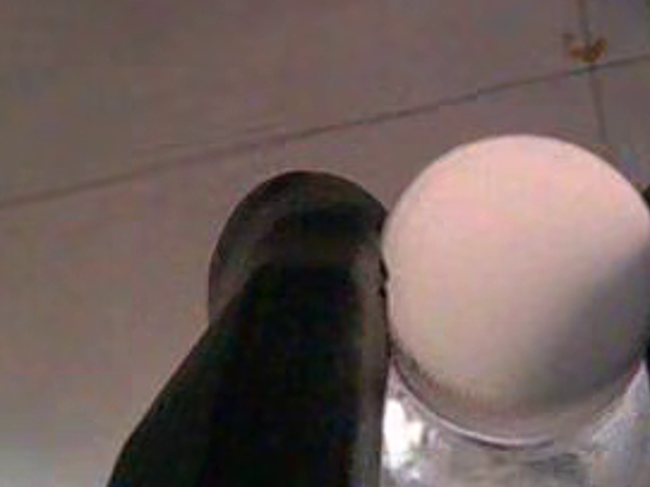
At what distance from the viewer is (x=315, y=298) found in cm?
7.5

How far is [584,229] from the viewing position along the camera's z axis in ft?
0.28

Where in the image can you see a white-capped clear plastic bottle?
(519, 329)

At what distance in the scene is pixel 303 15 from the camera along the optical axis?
2.157 ft

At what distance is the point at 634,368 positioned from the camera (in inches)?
3.28

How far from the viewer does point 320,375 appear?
0.07 meters

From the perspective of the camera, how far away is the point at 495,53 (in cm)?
61.8

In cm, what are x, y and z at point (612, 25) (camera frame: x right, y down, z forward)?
(18.3, -13.9, 59.4)

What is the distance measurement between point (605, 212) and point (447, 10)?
0.56m

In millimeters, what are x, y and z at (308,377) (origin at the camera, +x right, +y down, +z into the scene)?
(-1, 9, 67)

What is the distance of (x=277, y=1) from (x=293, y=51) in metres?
0.04

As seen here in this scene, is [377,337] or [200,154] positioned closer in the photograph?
[377,337]

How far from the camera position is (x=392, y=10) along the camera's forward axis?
0.64 metres

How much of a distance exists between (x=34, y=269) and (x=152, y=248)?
0.343ft

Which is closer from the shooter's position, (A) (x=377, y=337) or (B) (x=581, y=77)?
(A) (x=377, y=337)

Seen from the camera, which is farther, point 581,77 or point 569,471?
point 581,77

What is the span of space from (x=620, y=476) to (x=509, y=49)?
0.54 meters

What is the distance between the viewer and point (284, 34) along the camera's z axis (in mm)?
663
